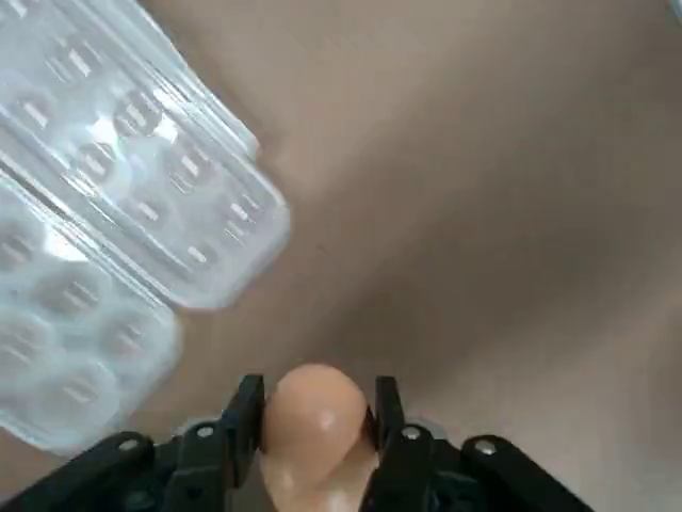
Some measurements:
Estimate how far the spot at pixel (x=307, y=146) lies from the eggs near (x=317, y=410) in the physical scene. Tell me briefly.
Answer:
Around 211 mm, point to point.
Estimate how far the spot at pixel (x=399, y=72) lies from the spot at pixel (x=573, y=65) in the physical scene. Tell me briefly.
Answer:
Around 132 mm, point to point.
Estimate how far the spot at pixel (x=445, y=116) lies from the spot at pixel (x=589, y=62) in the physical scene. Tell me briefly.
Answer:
Around 115 mm, point to point.
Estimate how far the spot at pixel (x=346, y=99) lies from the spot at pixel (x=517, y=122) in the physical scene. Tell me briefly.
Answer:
Around 130 mm, point to point.
